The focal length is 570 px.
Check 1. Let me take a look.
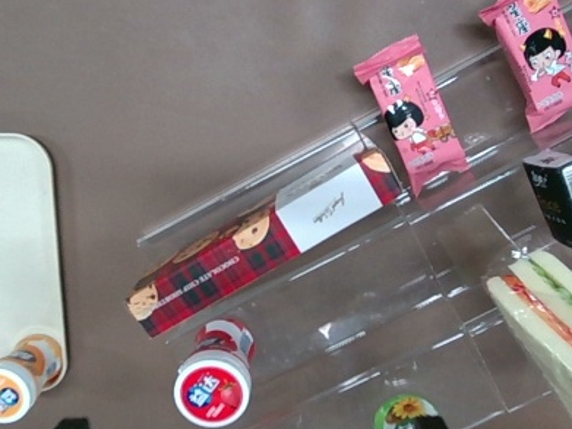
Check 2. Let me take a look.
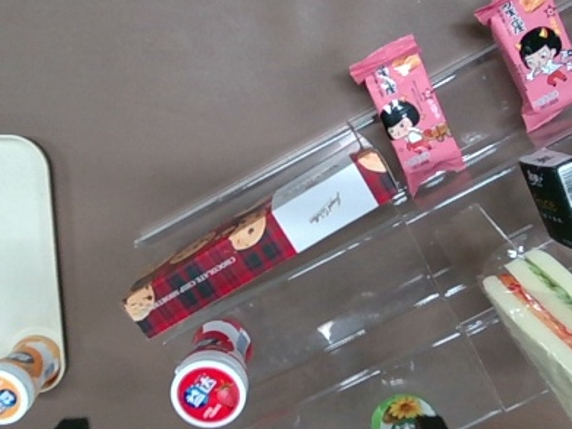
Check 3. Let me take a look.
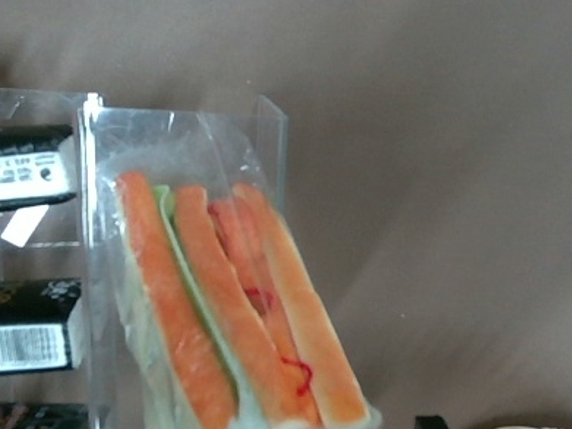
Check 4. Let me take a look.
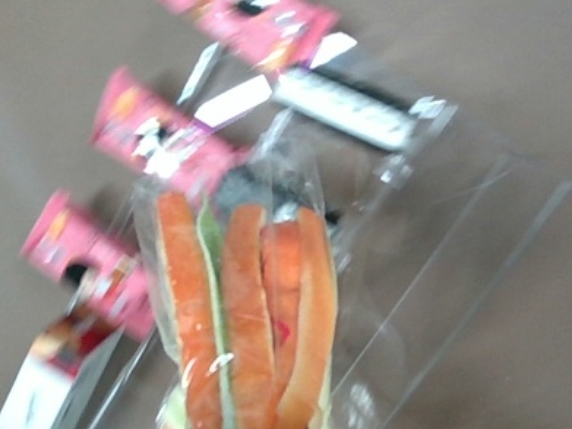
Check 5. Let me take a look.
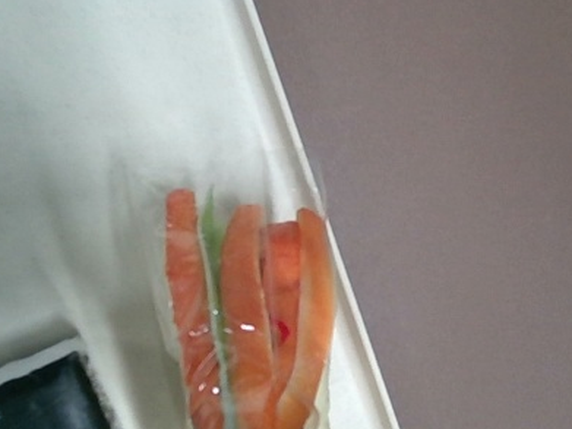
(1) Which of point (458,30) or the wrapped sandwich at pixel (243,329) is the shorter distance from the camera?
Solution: That would be the wrapped sandwich at pixel (243,329).
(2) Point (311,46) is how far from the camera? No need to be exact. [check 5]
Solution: Estimated at 9 inches.
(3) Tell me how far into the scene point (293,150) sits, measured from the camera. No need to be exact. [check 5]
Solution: Roughly 9 inches.
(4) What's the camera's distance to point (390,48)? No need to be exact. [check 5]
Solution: That's 10 inches.
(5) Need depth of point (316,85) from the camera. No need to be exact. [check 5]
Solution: Somewhere near 10 inches.
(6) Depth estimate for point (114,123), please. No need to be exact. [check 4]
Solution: I'd estimate 16 inches.
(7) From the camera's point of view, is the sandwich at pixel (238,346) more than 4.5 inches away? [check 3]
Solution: yes
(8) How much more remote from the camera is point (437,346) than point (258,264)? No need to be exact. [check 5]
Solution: Roughly 5 inches farther from the camera.
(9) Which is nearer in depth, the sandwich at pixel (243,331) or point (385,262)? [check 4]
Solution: It looks like the sandwich at pixel (243,331) is nearer.
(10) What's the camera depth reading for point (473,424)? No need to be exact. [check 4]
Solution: The camera is 18 inches from point (473,424).
